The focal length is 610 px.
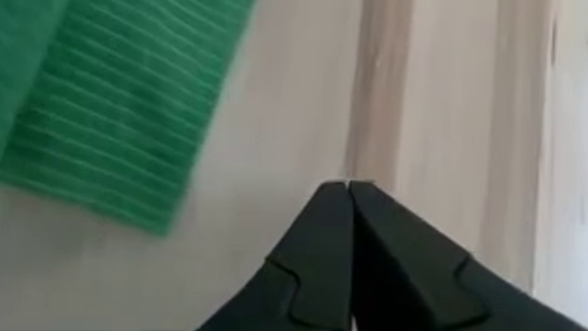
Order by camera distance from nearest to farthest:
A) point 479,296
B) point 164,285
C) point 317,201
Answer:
point 479,296
point 317,201
point 164,285

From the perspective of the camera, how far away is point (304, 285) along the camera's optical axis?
69mm

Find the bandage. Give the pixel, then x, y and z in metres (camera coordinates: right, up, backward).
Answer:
[142,99], at (-0.029, 0.013, -0.116)

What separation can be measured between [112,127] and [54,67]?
0.049ft

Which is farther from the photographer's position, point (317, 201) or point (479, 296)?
point (317, 201)

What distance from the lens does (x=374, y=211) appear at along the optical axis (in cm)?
9.1

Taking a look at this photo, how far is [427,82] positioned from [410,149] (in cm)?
1.7

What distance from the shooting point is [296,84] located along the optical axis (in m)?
0.132

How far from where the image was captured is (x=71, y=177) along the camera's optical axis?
0.111 metres

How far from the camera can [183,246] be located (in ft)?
0.394

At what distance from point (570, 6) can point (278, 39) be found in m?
0.093

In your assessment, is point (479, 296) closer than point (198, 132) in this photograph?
Yes

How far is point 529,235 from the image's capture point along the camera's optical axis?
0.526ft

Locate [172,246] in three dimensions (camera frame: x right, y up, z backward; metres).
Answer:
(-0.024, -0.016, -0.119)

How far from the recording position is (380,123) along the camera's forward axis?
141 mm

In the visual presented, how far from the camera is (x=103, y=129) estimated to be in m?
0.113

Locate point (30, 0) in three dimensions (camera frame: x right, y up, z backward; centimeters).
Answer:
(-4.6, 2.9, -10.4)

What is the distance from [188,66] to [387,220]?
2.17 inches
